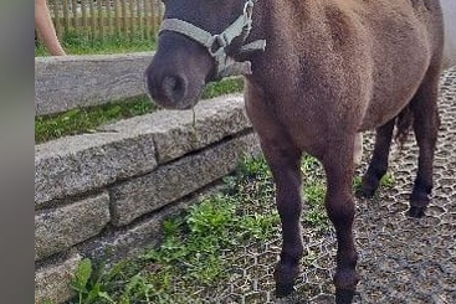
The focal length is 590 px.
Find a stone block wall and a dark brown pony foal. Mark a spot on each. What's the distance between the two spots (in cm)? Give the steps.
Stone block wall: at (127, 186), depth ≈ 158.8 cm
Dark brown pony foal: at (296, 57), depth ≈ 137.3 cm
Offset across the image ≈ 55.7 cm
Depth offset = 158.8 - 137.3 = 21.5 cm
Distance = √(offset across the image² + depth offset²) = √(55.7² + 21.5²) = 59.7 cm
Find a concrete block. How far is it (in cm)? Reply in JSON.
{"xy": [178, 179], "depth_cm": 170.4}
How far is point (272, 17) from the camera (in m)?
1.32
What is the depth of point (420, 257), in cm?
166.4
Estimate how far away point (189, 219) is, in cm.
170.1
